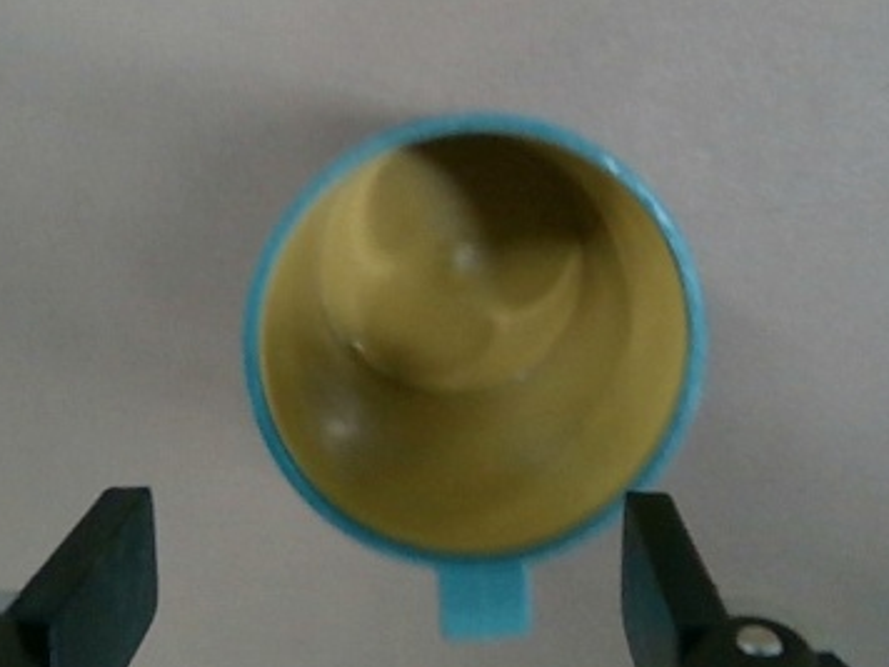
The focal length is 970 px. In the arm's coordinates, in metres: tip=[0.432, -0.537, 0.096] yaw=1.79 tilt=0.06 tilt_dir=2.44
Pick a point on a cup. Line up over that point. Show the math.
Cup: at (478, 338)
Where the gripper would land: (388, 529)
Offset right in the image ≈ 0.023 m
Offset up in the image ≈ 0.017 m
Image right, in the arm's axes = (cos(yaw), sin(yaw)) = (cos(1.79), sin(1.79)) = (-0.217, 0.976)
Image up, in the arm's axes = (-sin(yaw), cos(yaw)) = (-0.976, -0.217)
Move = offset right × image right + offset up × image up = 0.023 × (-0.217, 0.976) + 0.017 × (-0.976, -0.217) = (-0.022, 0.019) m
Target = tip + move = (0.432, -0.537) + (-0.022, 0.019) = (0.410, -0.518) m
Length of the move = √((-0.022)² + 0.019²) = 0.029 m
Lined up already (within 0.02 m)? 0.029 ≥ 0.02, so no
